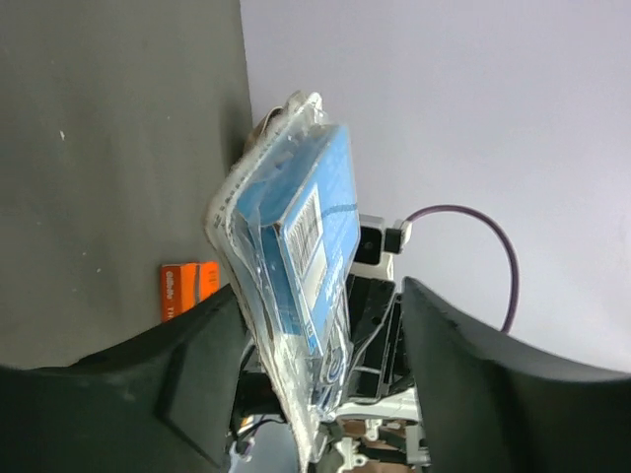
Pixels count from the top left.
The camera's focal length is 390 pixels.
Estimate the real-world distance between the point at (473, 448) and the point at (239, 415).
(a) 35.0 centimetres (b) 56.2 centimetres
b
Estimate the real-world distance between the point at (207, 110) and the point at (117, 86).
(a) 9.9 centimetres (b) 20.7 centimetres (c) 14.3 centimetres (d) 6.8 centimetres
b
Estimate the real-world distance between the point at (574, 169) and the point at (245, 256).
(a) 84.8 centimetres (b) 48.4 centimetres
a
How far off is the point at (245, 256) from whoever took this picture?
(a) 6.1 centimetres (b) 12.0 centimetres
b
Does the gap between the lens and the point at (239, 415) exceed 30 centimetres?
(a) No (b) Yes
b
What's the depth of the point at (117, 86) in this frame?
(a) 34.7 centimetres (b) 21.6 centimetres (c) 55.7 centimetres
a
